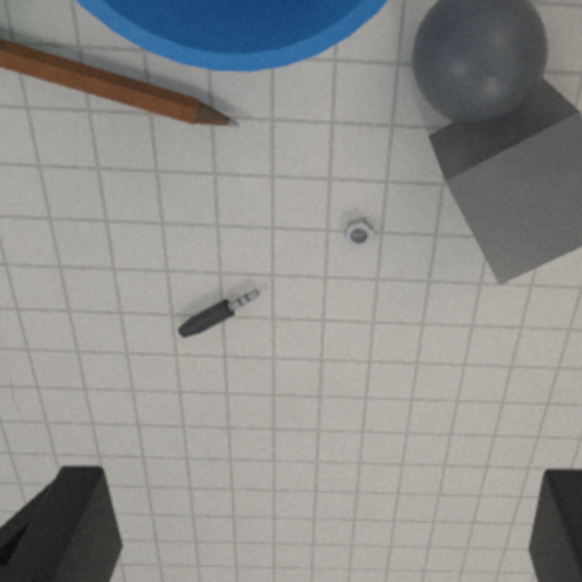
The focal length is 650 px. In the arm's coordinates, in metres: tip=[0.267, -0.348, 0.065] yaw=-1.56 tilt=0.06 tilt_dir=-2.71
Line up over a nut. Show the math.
Nut: pixel (361, 240)
Spot straight below the gripper: (328, 175)
Gap right in the image ≈ 0.012 m
Gap up in the image ≈ -0.025 m
Image right, in the arm's axes = (cos(yaw), sin(yaw)) = (cos(-1.56), sin(-1.56)) = (0.011, -1.000)
Image up, in the arm's axes = (-sin(yaw), cos(yaw)) = (1.000, 0.011)
Move = gap right * image right + gap up * image up = 0.012 * (0.011, -1.000) + (-0.025) * (1.000, 0.011) = (-0.025, -0.012) m
Target = tip + move = (0.267, -0.348) + (-0.025, -0.012) = (0.242, -0.360) m
Length of the move = sqrt((-0.025)^2 + (-0.012)^2) = 0.028 m
Lined up before moving (within 0.02 m)? 0.028 >= 0.02, so no
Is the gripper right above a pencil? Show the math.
Pencil: pixel (47, 68)
Spot straight below the gripper: (328, 175)
Gap right in the image ≈ -0.089 m
Gap up in the image ≈ 0.040 m
Image right, in the arm's axes = (cos(yaw), sin(yaw)) = (cos(-1.56), sin(-1.56)) = (0.011, -1.000)
Image up, in the arm's axes = (-sin(yaw), cos(yaw)) = (1.000, 0.011)
Move = gap right * image right + gap up * image up = -0.089 * (0.011, -1.000) + 0.040 * (1.000, 0.011) = (0.039, 0.089) m
Target = tip + move = (0.267, -0.348) + (0.039, 0.089) = (0.306, -0.259) m
Length of the move = sqrt(0.039^2 + 0.089^2) = 0.097 m
Lined up (within 0.02 m)? 0.097 >= 0.02, so no
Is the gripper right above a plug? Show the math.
Plug: pixel (215, 314)
Spot straight below the gripper: (328, 175)
Gap right in the image ≈ -0.046 m
Gap up in the image ≈ -0.055 m
Image right, in the arm's axes = (cos(yaw), sin(yaw)) = (cos(-1.56), sin(-1.56)) = (0.011, -1.000)
Image up, in the arm's axes = (-sin(yaw), cos(yaw)) = (1.000, 0.011)
Move = gap right * image right + gap up * image up = -0.046 * (0.011, -1.000) + (-0.055) * (1.000, 0.011) = (-0.056, 0.045) m
Target = tip + move = (0.267, -0.348) + (-0.056, 0.045) = (0.211, -0.303) m
Length of the move = sqrt((-0.056)^2 + 0.045^2) = 0.072 m
Lined up (within 0.02 m)? 0.072 >= 0.02, so no
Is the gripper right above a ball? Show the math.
Ball: pixel (480, 58)
Spot straight below the gripper: (328, 175)
Gap right in the image ≈ 0.043 m
Gap up in the image ≈ 0.049 m
Image right, in the arm's axes = (cos(yaw), sin(yaw)) = (cos(-1.56), sin(-1.56)) = (0.011, -1.000)
Image up, in the arm's axes = (-sin(yaw), cos(yaw)) = (1.000, 0.011)
Move = gap right * image right + gap up * image up = 0.043 * (0.011, -1.000) + 0.049 * (1.000, 0.011) = (0.049, -0.042) m
Target = tip + move = (0.267, -0.348) + (0.049, -0.042) = (0.316, -0.390) m
Length of the move = sqrt(0.049^2 + (-0.042)^2) = 0.065 m
Lined up (within 0.02 m)? 0.065 >= 0.02, so no
